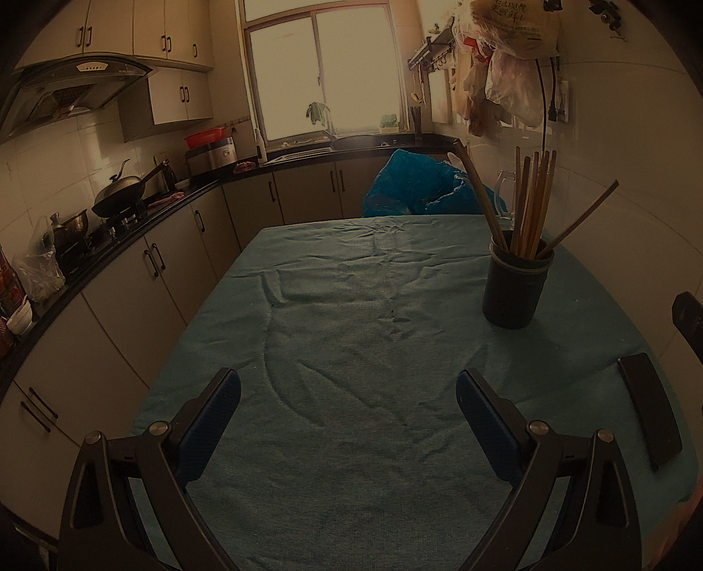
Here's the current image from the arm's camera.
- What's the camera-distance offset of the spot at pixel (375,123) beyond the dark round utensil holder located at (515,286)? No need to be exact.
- approximately 151 cm
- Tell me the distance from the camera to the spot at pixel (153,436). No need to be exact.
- approximately 6 cm
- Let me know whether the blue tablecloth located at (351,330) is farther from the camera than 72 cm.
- no
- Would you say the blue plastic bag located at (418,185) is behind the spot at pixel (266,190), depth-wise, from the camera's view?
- no
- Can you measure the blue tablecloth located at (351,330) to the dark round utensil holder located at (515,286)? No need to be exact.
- approximately 20 cm
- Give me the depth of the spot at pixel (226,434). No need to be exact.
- approximately 22 cm
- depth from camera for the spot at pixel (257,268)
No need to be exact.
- approximately 49 cm
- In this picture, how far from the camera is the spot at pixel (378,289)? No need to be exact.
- approximately 39 cm
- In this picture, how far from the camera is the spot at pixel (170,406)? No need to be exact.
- approximately 24 cm
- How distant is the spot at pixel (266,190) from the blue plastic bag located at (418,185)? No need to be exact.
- approximately 101 cm
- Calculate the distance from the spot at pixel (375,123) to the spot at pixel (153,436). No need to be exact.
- approximately 219 cm
